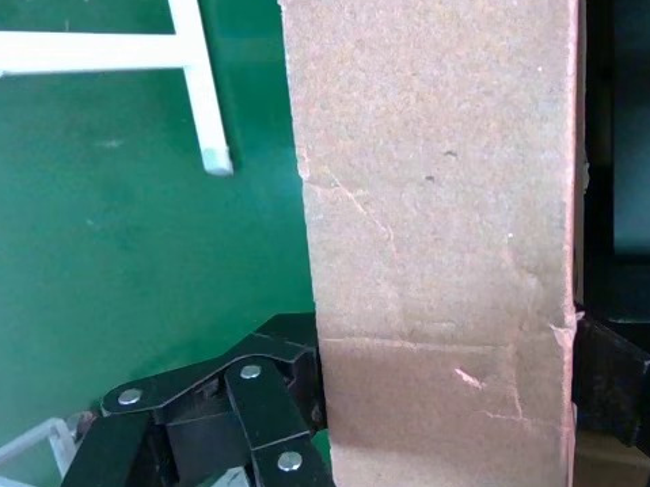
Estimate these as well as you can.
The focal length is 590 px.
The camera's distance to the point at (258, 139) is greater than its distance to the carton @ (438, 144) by 1201 mm.
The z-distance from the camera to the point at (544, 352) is 118 mm.
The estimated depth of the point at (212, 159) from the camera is 1388 mm.
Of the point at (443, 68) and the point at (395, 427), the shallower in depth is the point at (443, 68).
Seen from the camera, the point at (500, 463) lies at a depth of 127 mm.
